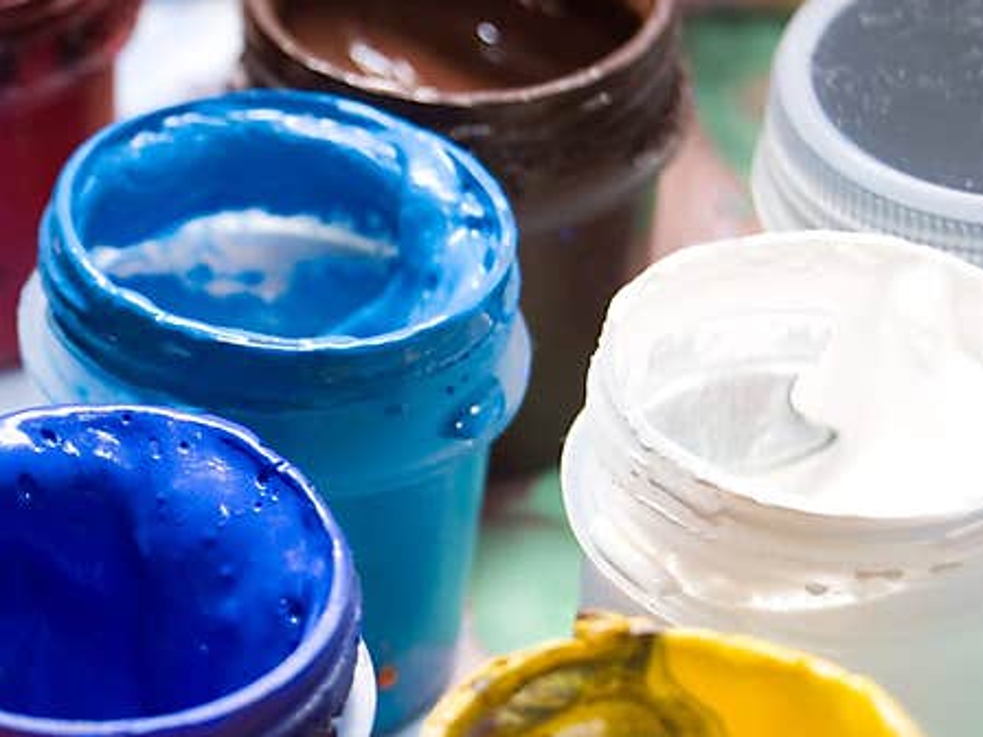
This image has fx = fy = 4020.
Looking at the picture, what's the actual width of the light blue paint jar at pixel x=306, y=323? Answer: Best guess: 3.2 cm.
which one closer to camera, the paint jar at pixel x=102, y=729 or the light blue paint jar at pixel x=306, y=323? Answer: The nearer one is the paint jar.
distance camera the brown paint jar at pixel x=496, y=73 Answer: About 30.3 cm.
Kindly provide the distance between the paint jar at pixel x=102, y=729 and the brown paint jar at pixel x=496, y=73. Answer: ~10.1 cm
